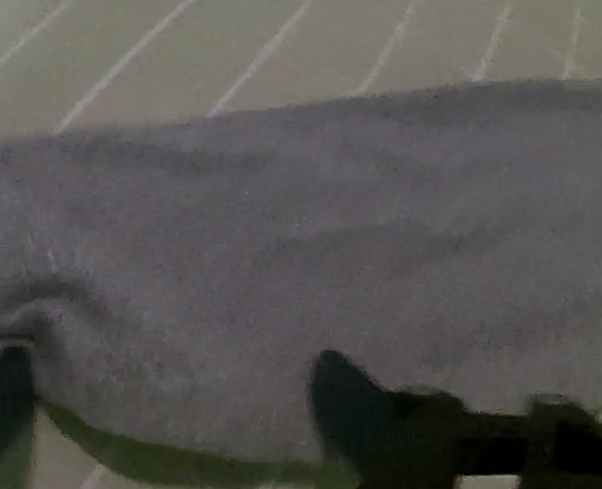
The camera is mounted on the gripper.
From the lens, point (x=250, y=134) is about 19.3 centimetres away.
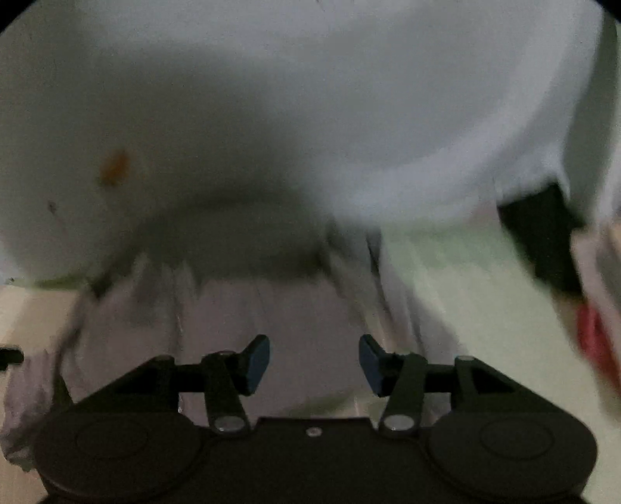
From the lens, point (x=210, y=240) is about 29.7 centimetres away.
